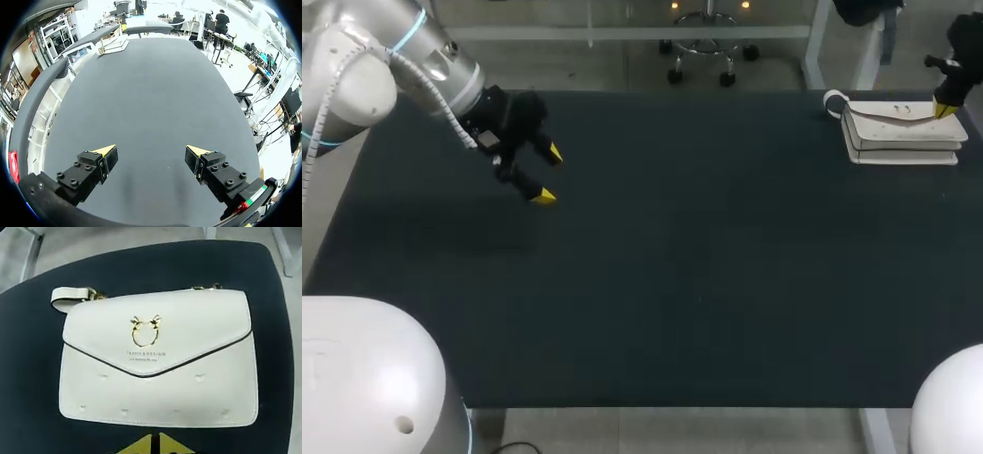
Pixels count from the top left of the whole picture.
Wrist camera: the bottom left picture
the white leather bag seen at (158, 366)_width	12.5 cm
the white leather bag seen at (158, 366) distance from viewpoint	15.7 cm
